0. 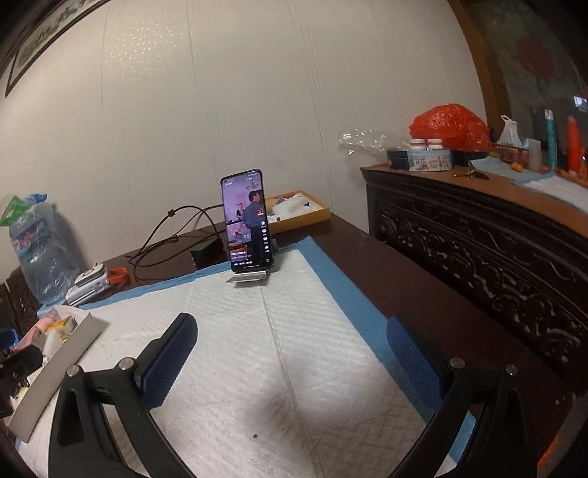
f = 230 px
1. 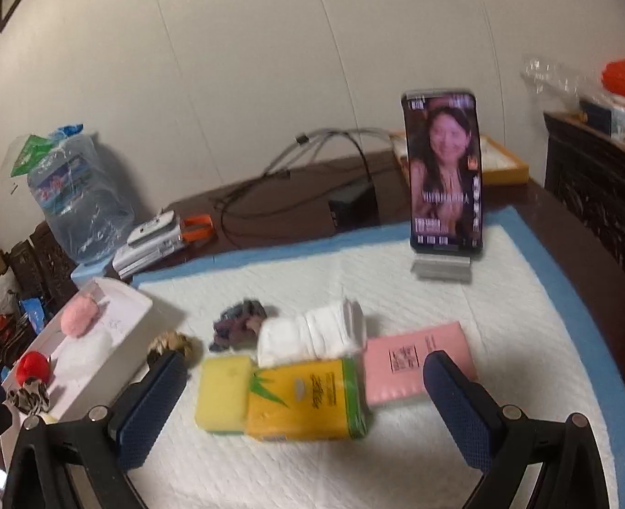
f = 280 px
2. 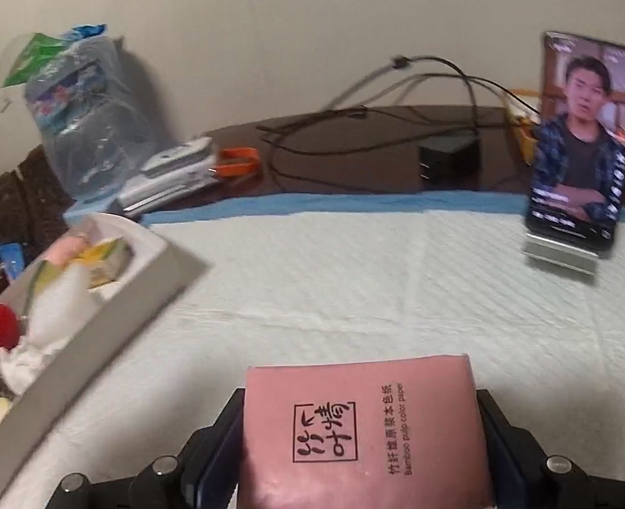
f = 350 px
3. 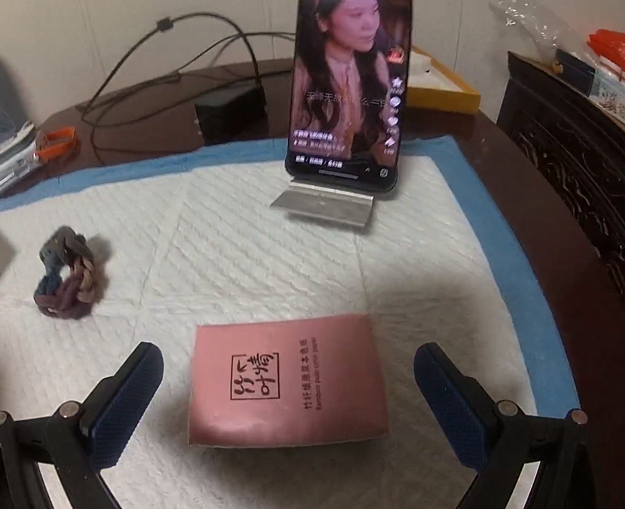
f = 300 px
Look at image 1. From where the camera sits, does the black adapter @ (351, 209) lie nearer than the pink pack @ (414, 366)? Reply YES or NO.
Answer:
NO
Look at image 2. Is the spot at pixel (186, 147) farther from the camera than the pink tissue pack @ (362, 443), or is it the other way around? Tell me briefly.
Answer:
The spot at pixel (186, 147) lies farther out.
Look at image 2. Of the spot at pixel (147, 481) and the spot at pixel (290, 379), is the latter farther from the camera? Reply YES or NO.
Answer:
YES
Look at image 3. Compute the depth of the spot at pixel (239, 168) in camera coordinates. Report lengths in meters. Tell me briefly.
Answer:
Depth: 0.23 m.
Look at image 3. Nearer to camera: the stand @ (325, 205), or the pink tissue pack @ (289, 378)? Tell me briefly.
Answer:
It's the pink tissue pack.
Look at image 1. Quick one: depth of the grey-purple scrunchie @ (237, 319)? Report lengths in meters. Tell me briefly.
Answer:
0.23 m.
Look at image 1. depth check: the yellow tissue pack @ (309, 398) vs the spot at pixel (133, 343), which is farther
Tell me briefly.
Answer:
Farther: the spot at pixel (133, 343)
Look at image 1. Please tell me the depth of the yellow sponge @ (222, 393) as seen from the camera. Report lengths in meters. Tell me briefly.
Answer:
Roughly 0.17 m from the viewpoint.
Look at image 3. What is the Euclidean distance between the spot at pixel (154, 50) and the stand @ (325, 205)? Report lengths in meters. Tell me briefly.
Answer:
Best guess: 0.59 m.
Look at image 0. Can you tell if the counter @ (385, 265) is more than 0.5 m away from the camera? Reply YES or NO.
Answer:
NO
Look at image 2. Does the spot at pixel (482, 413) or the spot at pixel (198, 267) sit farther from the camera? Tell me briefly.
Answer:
The spot at pixel (198, 267) is the farther one.
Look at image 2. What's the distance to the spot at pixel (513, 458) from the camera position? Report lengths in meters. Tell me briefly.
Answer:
Roughly 0.07 m.
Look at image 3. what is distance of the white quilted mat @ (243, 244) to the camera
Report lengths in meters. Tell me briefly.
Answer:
About 0.18 m.
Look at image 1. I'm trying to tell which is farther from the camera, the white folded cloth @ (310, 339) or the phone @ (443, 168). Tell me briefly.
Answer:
It's the phone.
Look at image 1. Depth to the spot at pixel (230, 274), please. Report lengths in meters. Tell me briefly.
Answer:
The camera is 0.35 m from the spot at pixel (230, 274).
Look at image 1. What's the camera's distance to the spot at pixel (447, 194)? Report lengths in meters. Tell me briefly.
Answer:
0.24 m from the camera.
